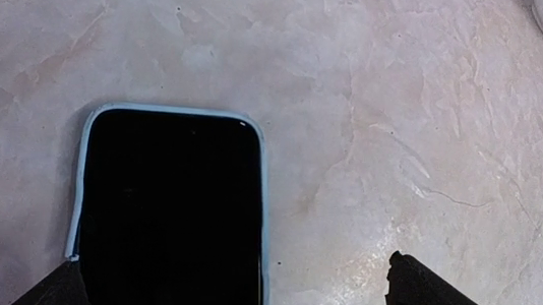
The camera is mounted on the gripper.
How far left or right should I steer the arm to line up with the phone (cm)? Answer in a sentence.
The left-right offset of the phone with respect to the end effector is 2.4 centimetres left.

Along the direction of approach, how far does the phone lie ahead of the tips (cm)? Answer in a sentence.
Only counting the approach direction, the phone is forward of the fingertip plane by 3.3 centimetres.

